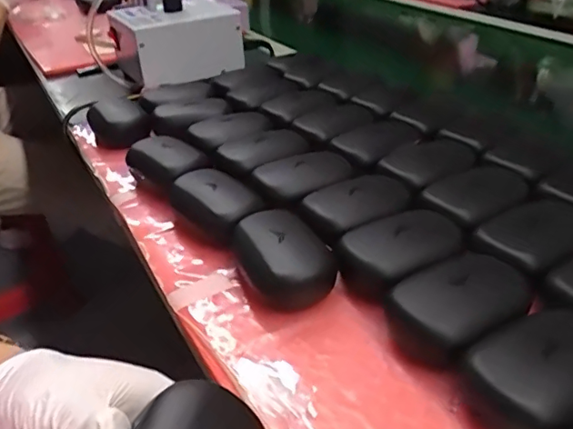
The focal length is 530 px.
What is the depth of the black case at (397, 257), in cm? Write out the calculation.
Opposite edges: (346, 284), (452, 221)
Physical size ≈ 8.3 cm
Apparent size = √((452 − 346)² + (284 − 221)²) = 123 px
Distance = focal length × physical size / apparent size = 530 × 8.3 / 123 = 35.8 cm
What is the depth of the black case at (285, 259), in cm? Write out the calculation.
Opposite edges: (244, 217), (321, 300)
Physical size ≈ 7.8 cm
Apparent size = √((321 − 244)² + (300 − 217)²) = 113 px
Distance = focal length × physical size / apparent size = 530 × 7.8 / 113 = 36.6 cm
